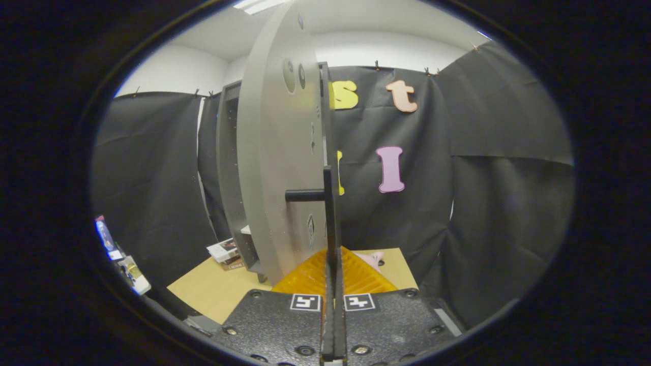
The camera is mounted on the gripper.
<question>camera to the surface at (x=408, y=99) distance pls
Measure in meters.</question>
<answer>around 0.425m</answer>
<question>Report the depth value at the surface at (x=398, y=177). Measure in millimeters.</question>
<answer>around 489mm</answer>
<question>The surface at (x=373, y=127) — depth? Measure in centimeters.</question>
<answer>around 45.7cm</answer>
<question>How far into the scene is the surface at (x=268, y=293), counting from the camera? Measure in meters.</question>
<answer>around 0.063m</answer>
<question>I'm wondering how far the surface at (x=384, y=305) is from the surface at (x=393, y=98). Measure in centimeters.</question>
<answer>around 57.1cm</answer>
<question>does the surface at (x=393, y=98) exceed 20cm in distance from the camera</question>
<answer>yes</answer>
